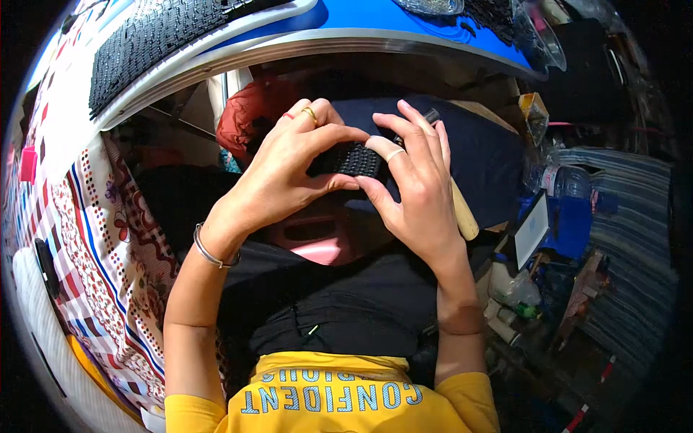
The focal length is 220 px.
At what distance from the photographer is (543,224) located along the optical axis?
0.711m

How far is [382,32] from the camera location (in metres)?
0.141

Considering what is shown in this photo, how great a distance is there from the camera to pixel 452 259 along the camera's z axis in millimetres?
208

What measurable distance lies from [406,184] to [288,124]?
0.366 ft

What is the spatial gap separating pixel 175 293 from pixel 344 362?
9.56 inches

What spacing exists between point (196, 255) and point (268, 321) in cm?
21.5

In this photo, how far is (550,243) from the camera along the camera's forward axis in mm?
780

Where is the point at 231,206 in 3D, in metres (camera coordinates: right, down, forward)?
(-0.098, -0.009, 0.175)

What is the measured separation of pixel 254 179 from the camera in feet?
0.548

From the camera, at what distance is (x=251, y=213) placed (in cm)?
17.3

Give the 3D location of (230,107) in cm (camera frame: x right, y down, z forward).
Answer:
(-29.4, -28.1, 46.8)

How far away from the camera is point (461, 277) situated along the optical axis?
0.740 ft

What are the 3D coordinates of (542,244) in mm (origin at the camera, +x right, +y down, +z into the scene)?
(960, 131, 757)

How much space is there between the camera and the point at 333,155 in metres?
0.189

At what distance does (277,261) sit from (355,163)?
306 millimetres

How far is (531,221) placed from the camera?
684 mm
